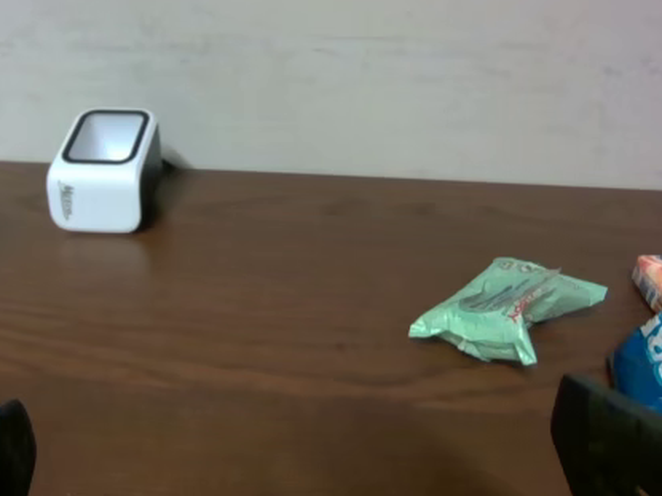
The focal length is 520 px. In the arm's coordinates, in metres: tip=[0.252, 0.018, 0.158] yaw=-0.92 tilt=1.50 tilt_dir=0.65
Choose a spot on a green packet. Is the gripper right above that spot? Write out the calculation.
Green packet: pixel (509, 310)
Going straight down, the gripper lands: below the picture
Error right in the picture ≈ 0.152 m
Error up in the picture ≈ 0.210 m
Picture right, in the arm's axes = (cos(yaw), sin(yaw)) = (cos(-0.92), sin(-0.92)) = (0.606, -0.796)
Picture up, in the arm's axes = (-sin(yaw), cos(yaw)) = (0.796, 0.606)
Move = error right × picture right + error up × picture up = 0.152 × (0.606, -0.796) + 0.210 × (0.796, 0.606) = (0.259, 0.006) m
New position = tip + move = (0.252, 0.018) + (0.259, 0.006) = (0.511, 0.024) m
Length of the move = √(0.259² + 0.006²) = 0.259 m
Lined up (within 0.02 m)? 0.259 ≥ 0.02, so no
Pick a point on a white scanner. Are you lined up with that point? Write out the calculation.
White scanner: pixel (106, 174)
Going straight down, the gripper lands: below the picture
Error right in the picture ≈ -0.152 m
Error up in the picture ≈ 0.365 m
Picture right, in the arm's axes = (cos(yaw), sin(yaw)) = (cos(-0.92), sin(-0.92)) = (0.606, -0.796)
Picture up, in the arm's axes = (-sin(yaw), cos(yaw)) = (0.796, 0.606)
Move = error right × picture right + error up × picture up = -0.152 × (0.606, -0.796) + 0.365 × (0.796, 0.606) = (0.198, 0.342) m
New position = tip + move = (0.252, 0.018) + (0.198, 0.342) = (0.450, 0.360) m
Length of the move = √(0.198² + 0.342²) = 0.395 m
Lined up (within 0.02 m)? 0.395 ≥ 0.02, so no
